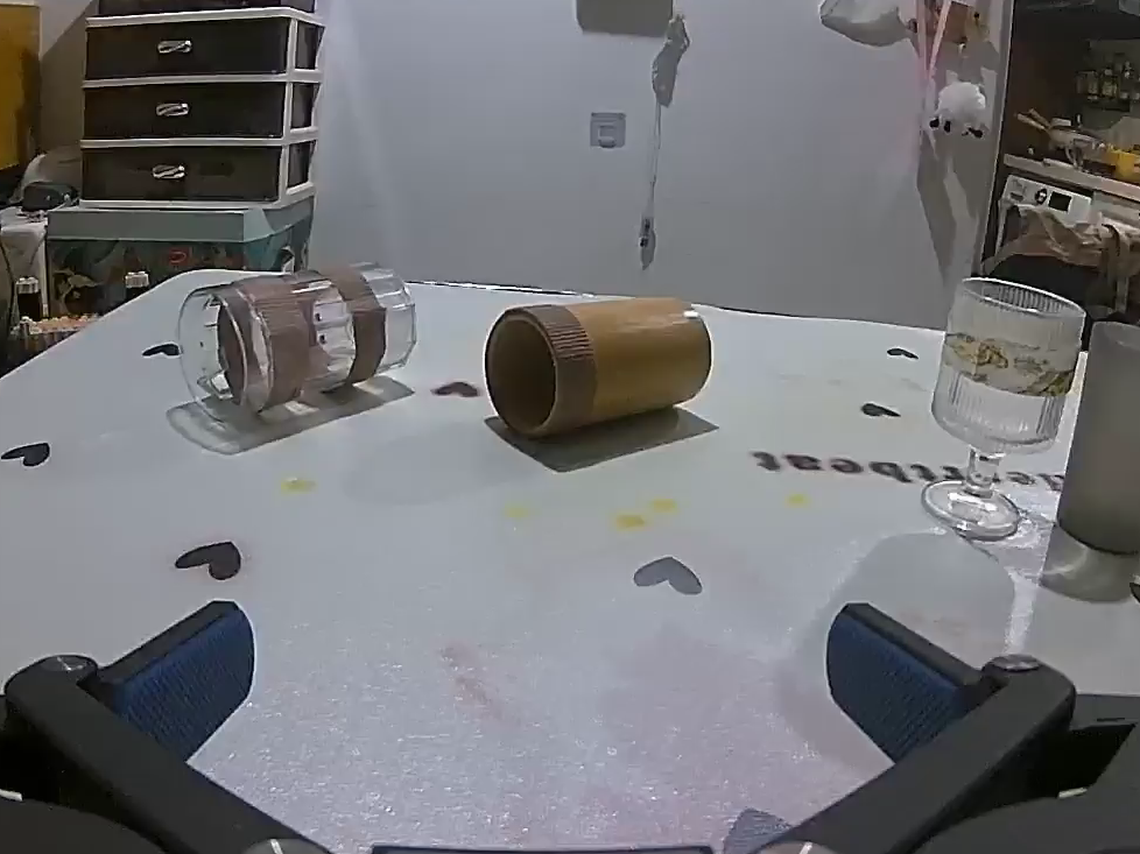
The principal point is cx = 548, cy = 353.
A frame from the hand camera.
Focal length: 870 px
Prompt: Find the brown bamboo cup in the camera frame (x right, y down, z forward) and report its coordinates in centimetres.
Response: (3.1, -2.2, 46.7)

